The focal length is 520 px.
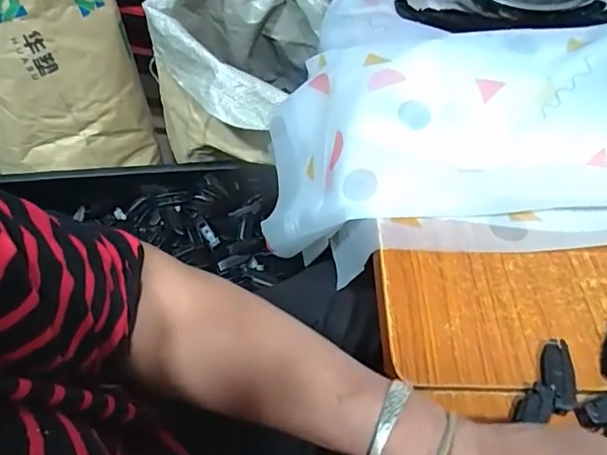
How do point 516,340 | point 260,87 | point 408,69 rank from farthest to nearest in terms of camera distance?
point 260,87
point 408,69
point 516,340

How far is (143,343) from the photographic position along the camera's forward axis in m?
0.324

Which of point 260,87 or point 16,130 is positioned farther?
point 16,130

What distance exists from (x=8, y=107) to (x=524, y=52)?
715mm

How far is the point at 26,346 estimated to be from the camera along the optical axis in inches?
9.19

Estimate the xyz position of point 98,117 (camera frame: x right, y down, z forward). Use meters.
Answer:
(-0.335, -0.180, 0.839)

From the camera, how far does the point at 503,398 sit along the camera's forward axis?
0.375m

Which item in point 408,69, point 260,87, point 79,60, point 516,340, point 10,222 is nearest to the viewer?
point 10,222

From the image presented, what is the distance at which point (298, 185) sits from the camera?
22.72 inches

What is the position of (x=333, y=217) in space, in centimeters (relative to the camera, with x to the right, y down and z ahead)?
(2.6, -1.0, 47.2)

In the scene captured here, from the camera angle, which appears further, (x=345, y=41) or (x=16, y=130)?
(x=16, y=130)

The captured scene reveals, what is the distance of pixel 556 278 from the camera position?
0.433m

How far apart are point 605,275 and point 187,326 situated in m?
0.336

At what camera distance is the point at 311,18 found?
0.771m

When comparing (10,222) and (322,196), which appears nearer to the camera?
(10,222)

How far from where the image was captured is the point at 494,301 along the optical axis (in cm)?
42.0

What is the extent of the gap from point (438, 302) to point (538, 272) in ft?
0.299

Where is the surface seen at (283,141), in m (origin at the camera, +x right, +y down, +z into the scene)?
(-0.024, -0.104, 0.627)

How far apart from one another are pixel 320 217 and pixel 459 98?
170 mm

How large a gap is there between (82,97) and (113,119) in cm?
6.6

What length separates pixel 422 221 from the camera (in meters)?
0.458

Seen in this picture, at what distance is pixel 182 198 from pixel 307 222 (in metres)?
0.365

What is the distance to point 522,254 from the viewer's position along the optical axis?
0.440m
